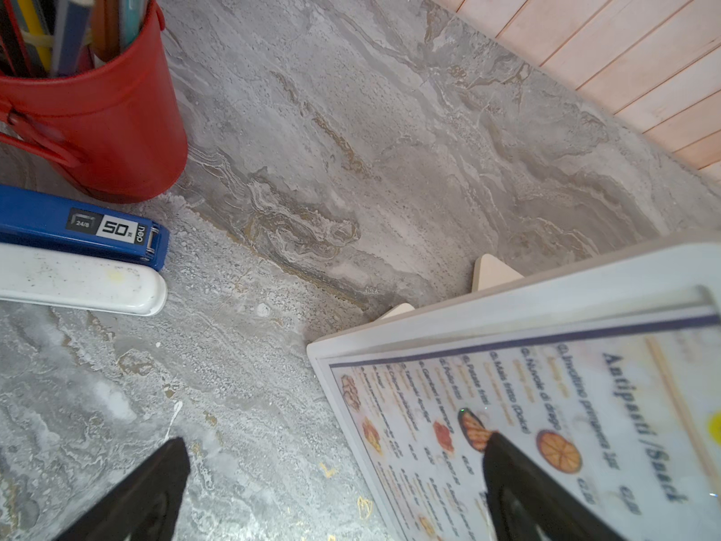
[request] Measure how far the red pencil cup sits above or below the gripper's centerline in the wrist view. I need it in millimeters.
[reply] 85 mm up
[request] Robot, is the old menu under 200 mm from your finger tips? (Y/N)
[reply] Y
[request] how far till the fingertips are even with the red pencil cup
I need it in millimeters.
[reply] 101 mm
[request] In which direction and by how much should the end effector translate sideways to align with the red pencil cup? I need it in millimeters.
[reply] 114 mm to the left
